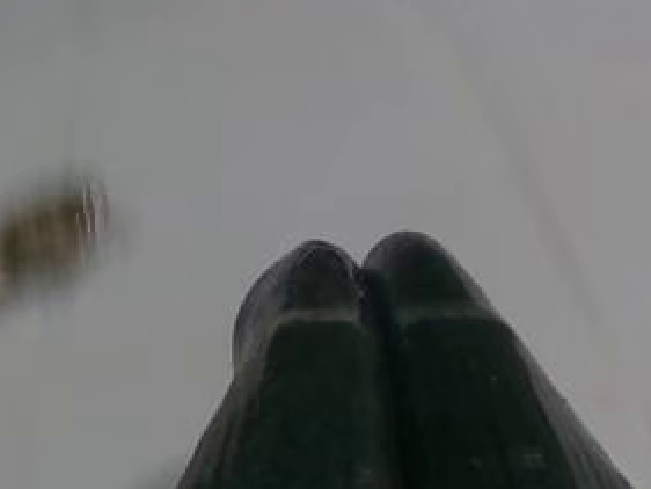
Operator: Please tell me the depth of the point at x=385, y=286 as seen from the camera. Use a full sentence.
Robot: Relative to the camera, the point at x=385, y=286 sits at a depth of 85 millimetres.
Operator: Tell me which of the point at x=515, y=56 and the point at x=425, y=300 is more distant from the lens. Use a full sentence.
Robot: Between the point at x=425, y=300 and the point at x=515, y=56, the one that lies farther from the camera is the point at x=515, y=56.
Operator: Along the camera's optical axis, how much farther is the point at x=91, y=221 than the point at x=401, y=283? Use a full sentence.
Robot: How much farther the point at x=91, y=221 is than the point at x=401, y=283 from the camera: 123 millimetres.
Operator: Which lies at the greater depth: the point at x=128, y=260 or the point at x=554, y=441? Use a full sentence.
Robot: In this photo, of the point at x=128, y=260 and the point at x=554, y=441, the more distant one is the point at x=128, y=260.
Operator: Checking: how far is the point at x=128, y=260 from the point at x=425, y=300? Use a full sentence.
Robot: The vector from the point at x=128, y=260 to the point at x=425, y=300 has a length of 126 millimetres.
